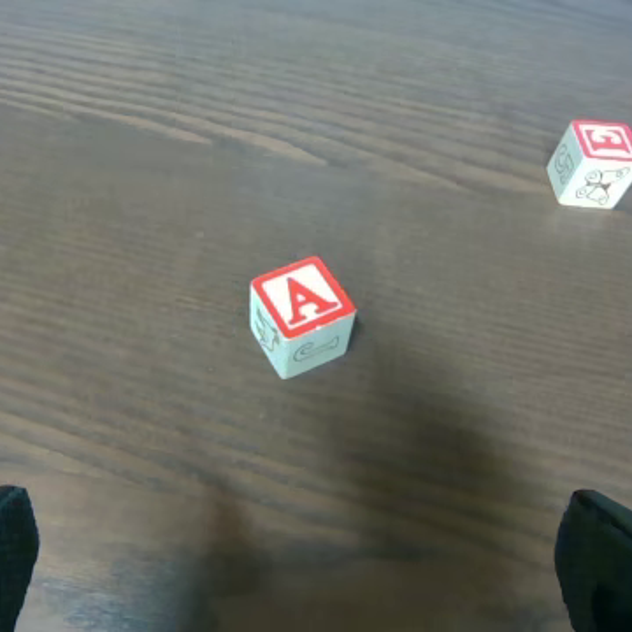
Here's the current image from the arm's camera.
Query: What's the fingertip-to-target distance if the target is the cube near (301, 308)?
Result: 117 mm.
